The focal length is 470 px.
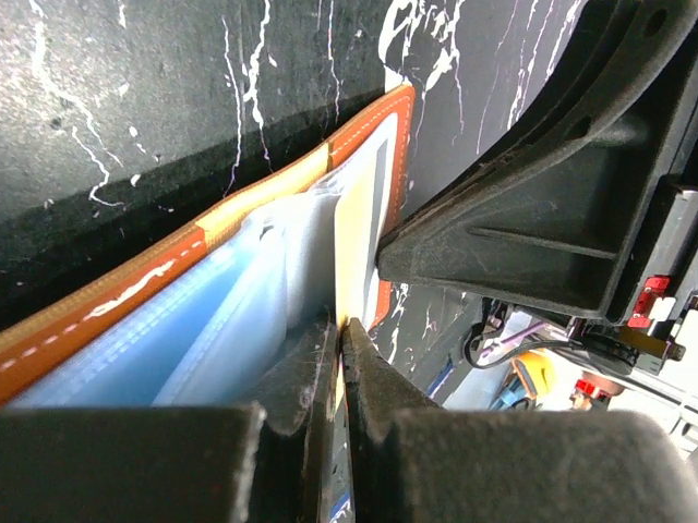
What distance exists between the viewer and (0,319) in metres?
0.08

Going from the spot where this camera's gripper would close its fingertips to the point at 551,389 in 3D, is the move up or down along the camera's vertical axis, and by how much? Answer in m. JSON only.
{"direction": "down", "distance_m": 0.207}

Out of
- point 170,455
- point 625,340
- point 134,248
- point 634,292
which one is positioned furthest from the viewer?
point 625,340

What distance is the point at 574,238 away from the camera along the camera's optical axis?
0.16 metres

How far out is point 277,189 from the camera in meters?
0.12

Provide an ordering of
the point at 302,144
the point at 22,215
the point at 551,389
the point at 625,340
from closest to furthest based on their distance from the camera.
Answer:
the point at 22,215 < the point at 302,144 < the point at 625,340 < the point at 551,389

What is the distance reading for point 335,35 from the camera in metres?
0.12

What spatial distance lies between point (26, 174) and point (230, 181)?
4.4 cm

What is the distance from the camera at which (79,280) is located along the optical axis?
0.291 ft

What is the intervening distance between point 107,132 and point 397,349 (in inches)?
8.19

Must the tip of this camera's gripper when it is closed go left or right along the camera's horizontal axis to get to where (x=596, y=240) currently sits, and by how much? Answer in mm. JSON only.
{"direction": "right", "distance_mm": 86}

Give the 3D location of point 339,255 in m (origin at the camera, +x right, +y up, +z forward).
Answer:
(-0.003, 0.002, 0.131)

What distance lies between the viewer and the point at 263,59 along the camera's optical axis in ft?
0.34

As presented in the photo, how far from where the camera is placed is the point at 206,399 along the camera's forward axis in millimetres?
97

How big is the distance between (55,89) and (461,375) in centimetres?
43.8

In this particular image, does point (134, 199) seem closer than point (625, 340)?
Yes

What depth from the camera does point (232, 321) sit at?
101 mm

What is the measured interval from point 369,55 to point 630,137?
0.263ft

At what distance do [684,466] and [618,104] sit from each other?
12.8 cm

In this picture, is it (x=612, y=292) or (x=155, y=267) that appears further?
(x=612, y=292)

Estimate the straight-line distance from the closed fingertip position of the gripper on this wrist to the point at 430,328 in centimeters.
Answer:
16.8

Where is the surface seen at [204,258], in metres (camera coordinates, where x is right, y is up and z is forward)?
(-0.030, 0.001, 0.098)

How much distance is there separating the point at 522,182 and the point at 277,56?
0.08m

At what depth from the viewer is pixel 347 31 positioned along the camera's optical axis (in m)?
0.12

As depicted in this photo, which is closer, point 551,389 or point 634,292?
point 634,292

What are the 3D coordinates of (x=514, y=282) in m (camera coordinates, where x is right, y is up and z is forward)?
(0.060, -0.008, 0.171)

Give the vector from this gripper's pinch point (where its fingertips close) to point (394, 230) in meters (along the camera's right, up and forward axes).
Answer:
(0.020, 0.031, 0.027)
